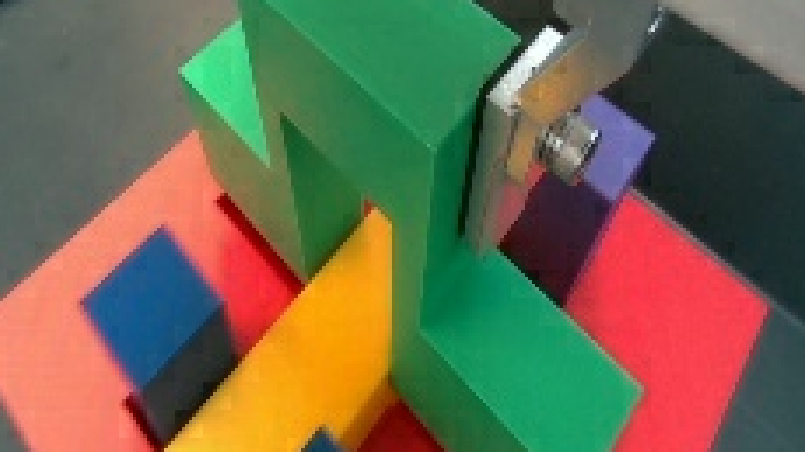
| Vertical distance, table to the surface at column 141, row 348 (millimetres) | 106 |
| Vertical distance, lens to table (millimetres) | 247 |
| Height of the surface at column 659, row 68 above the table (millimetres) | 57 |
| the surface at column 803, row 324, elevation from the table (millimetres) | 0 |
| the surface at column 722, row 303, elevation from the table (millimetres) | 55 |
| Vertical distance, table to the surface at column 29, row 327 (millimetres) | 54 |
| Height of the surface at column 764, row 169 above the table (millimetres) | 47 |
